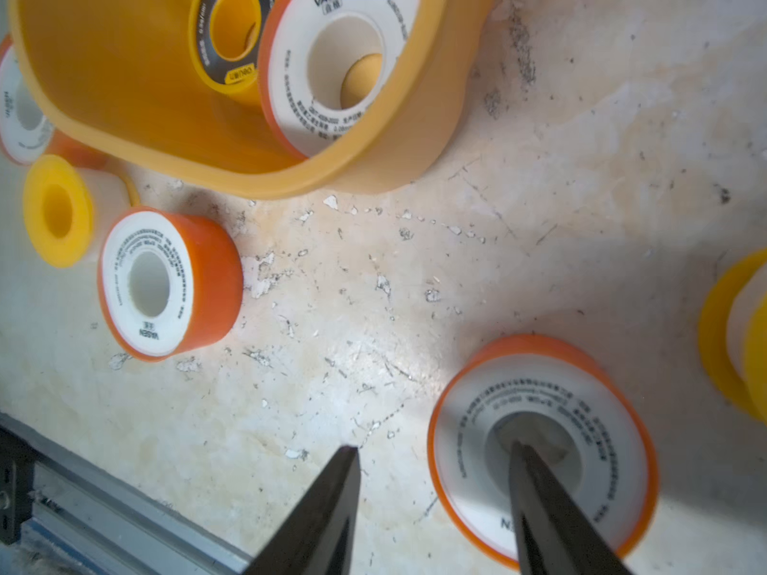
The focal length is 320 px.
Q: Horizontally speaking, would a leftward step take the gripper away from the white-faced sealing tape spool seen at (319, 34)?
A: no
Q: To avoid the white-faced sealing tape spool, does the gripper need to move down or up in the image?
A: down
